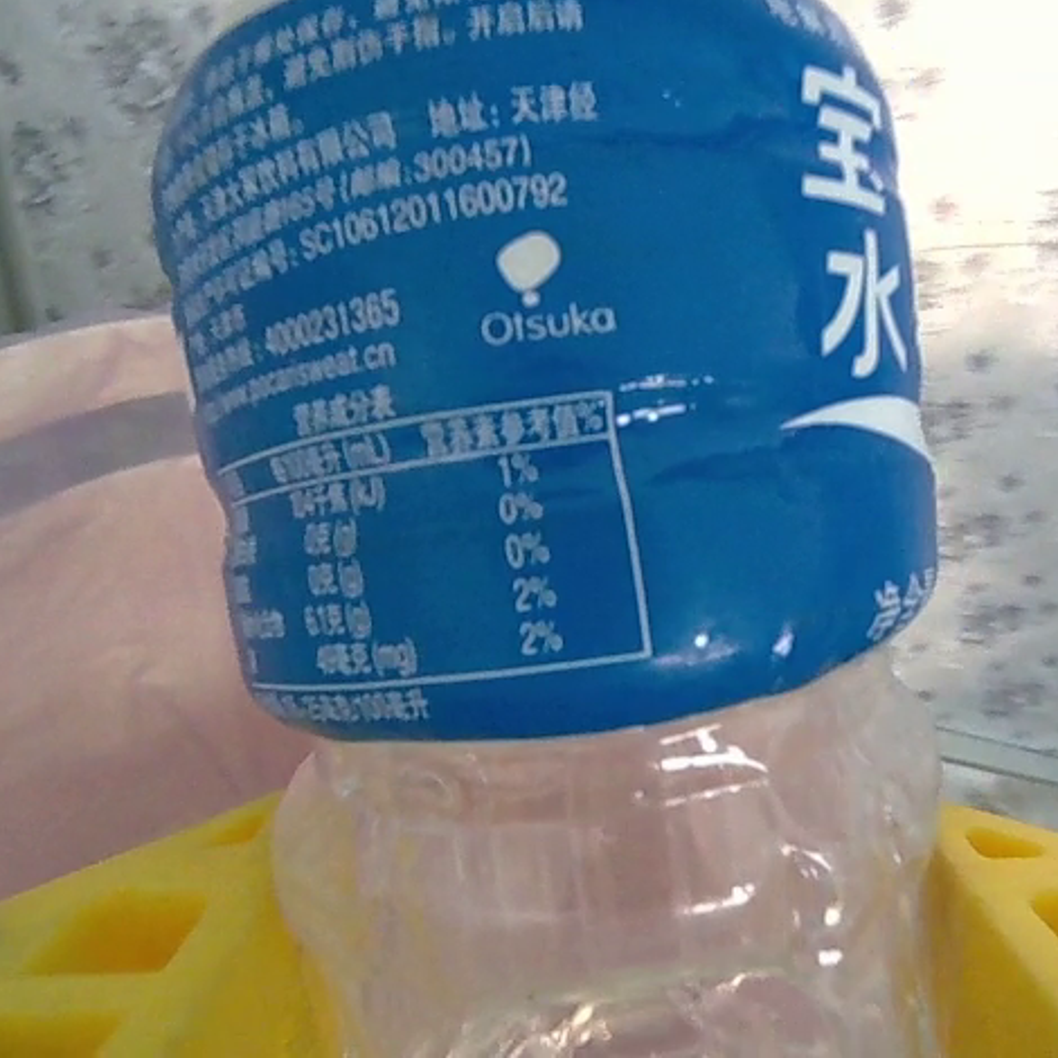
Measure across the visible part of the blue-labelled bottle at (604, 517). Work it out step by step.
Actual span ≈ 5.9 cm
Edges: (229, 521), (933, 514)
Apparent span = √((933 - 229)² + (521 - 514)²) = 704 px
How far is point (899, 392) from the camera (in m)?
0.07
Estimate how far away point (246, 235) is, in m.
0.07
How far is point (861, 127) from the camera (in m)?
0.07
